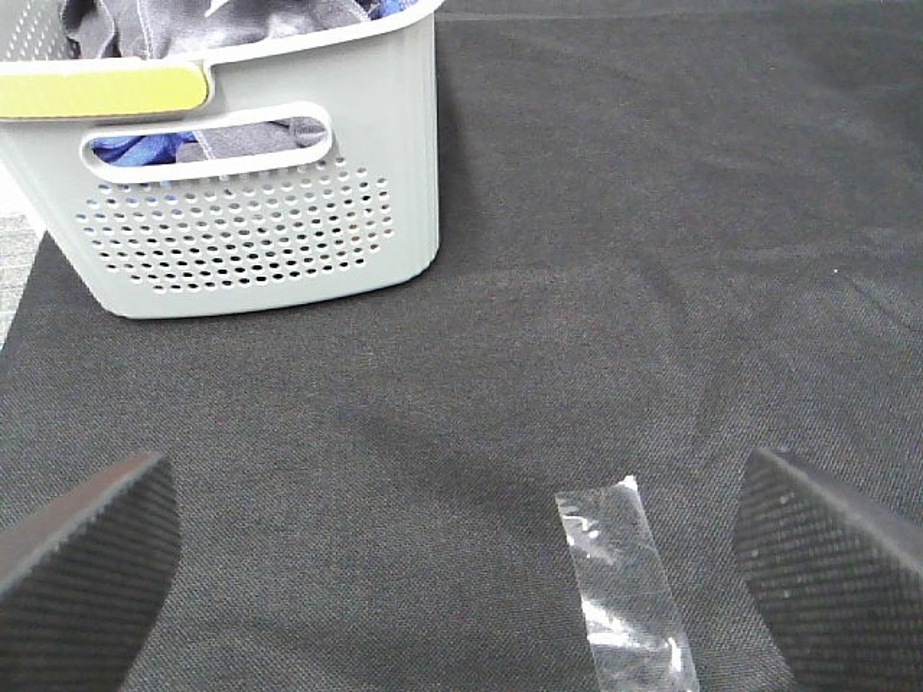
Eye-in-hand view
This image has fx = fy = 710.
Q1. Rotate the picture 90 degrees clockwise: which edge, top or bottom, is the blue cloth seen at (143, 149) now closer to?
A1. Top

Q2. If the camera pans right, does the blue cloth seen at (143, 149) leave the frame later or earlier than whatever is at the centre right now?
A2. Earlier

